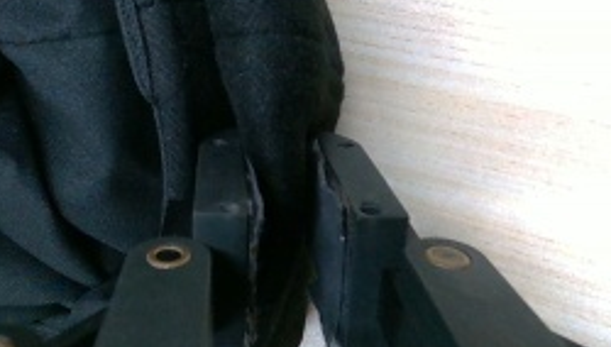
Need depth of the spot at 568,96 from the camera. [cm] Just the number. 13
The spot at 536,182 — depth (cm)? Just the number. 14
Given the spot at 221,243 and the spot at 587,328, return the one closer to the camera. spot at 221,243
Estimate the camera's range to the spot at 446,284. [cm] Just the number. 7
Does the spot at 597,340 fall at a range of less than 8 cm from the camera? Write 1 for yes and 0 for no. 0
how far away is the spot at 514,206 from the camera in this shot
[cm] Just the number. 14
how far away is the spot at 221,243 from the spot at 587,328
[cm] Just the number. 11
